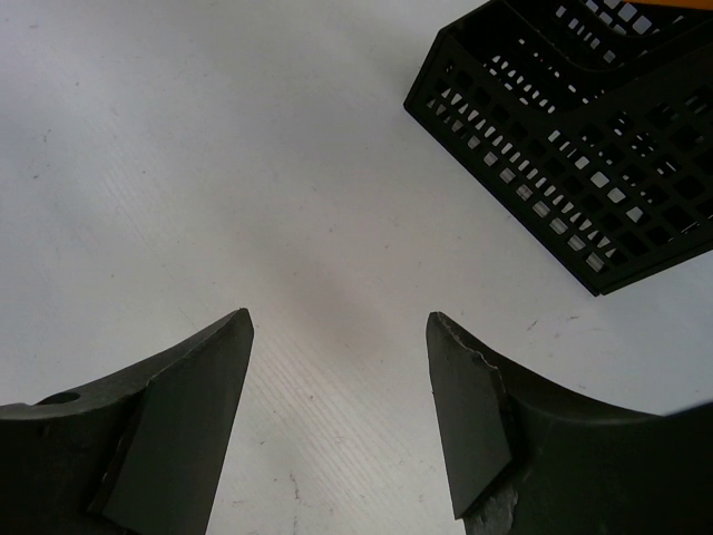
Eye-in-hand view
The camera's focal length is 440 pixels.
1. need distance the spot located at (579, 134) to the surface at (94, 415)
Round it.
about 35 centimetres
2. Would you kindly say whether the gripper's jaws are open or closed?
Open
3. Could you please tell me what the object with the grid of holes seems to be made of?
Black plastic
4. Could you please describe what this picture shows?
Two dark gripper fingers are held apart over a scuffed whitish surface, with part of a black perforated basket at the upper right and a bit of something orange at the top corner.
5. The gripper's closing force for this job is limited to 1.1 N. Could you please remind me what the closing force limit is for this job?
The closing force limit is 1.1 N.
